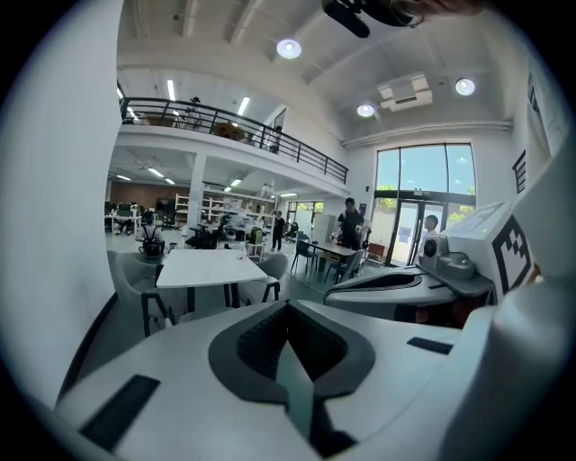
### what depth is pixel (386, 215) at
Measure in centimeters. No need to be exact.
427 centimeters

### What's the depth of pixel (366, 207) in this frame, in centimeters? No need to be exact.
468 centimeters

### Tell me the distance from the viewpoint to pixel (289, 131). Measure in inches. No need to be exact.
152 inches

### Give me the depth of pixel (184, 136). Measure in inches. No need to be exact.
84 inches

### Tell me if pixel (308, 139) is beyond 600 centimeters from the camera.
no

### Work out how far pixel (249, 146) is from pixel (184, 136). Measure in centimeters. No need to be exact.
150 centimeters

